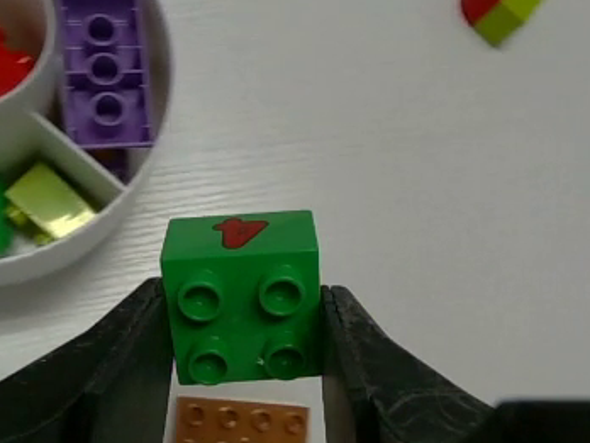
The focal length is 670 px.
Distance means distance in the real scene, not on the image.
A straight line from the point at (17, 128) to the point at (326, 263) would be 17.7 centimetres long.
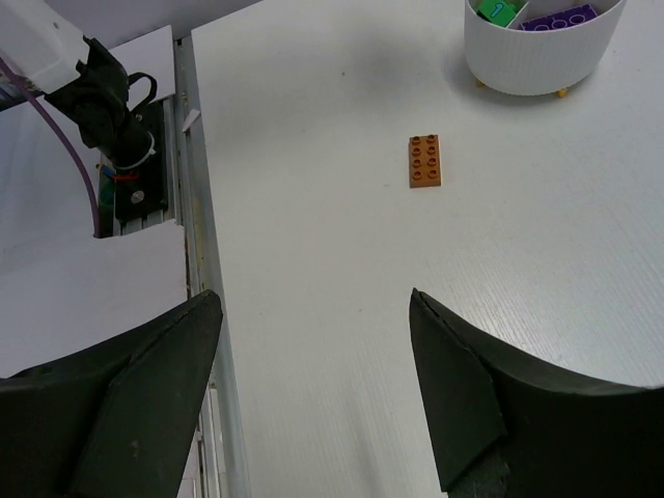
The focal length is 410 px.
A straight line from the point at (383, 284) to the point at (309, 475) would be 18.0 centimetres long.
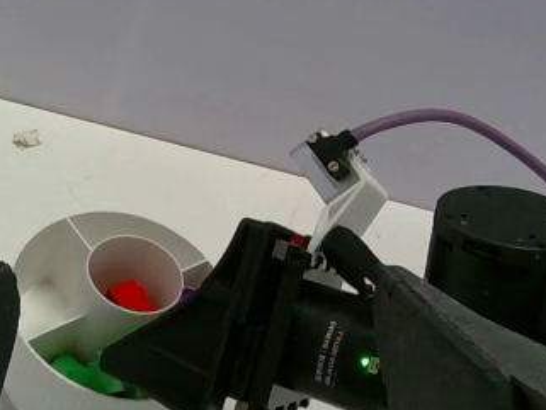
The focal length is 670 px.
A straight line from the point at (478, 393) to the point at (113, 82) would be 60.6 centimetres long.
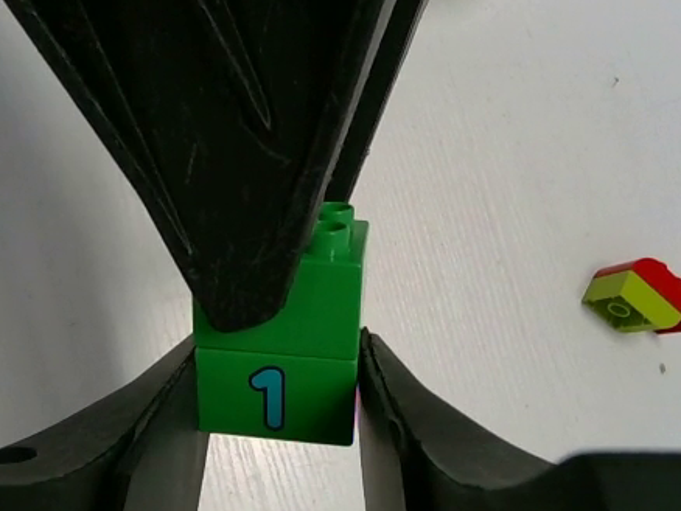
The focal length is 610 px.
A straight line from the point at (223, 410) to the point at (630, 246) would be 38.6 centimetres long.
